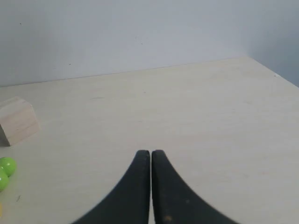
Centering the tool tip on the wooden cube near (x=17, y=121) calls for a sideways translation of 23.9 cm to the left.
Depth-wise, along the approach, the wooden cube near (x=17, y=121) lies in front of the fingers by 29.0 cm.
